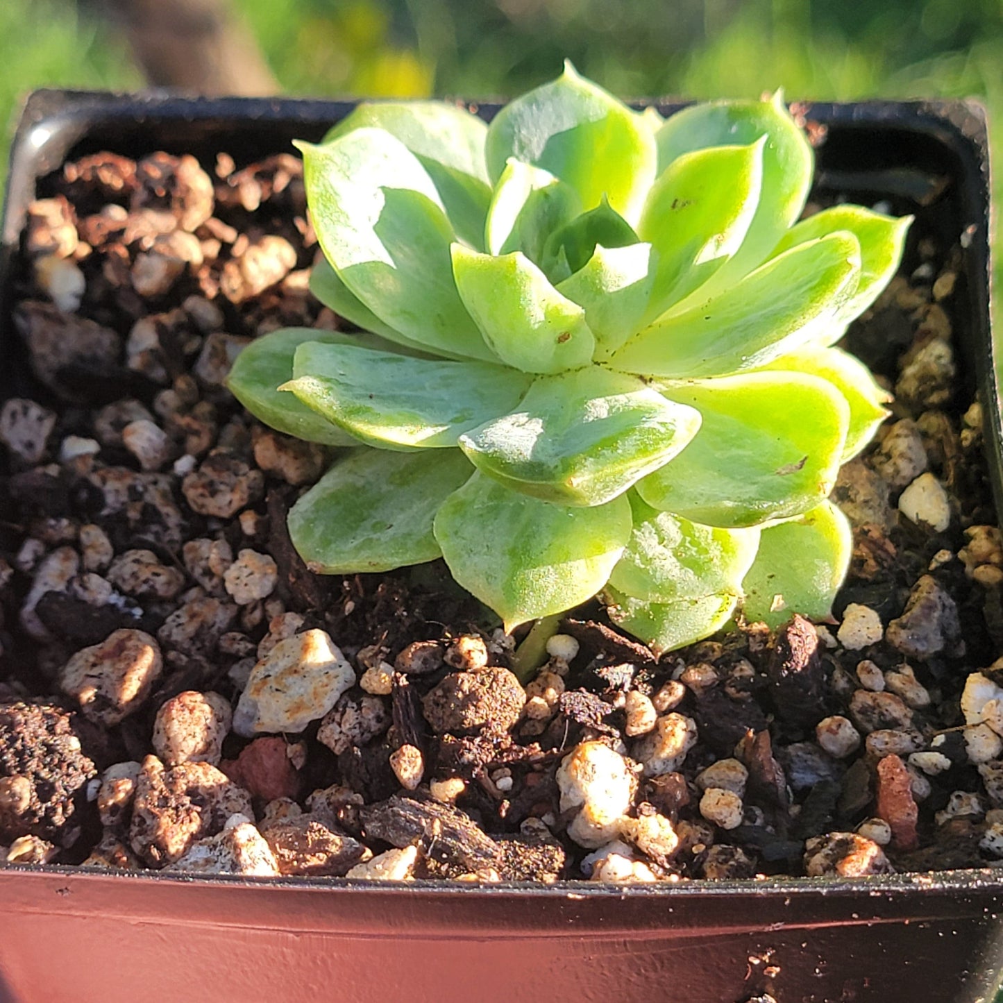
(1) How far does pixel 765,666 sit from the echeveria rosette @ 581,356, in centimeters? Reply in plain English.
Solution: Going straight from the echeveria rosette @ 581,356 to pixel 765,666 covers 2.8 cm.
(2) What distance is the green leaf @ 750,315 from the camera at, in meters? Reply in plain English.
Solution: From the lens, the green leaf @ 750,315 is about 0.121 m away.
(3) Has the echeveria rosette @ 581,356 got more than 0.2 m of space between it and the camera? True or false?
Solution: False
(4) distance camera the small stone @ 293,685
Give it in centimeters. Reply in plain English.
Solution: The estimated depth of the small stone @ 293,685 from the camera is 12.4 cm.
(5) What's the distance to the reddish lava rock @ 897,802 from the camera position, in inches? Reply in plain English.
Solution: The reddish lava rock @ 897,802 sits 4.6 in from the camera.
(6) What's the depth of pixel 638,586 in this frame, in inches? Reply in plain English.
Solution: Seen from the camera, pixel 638,586 lies at a depth of 4.8 in.
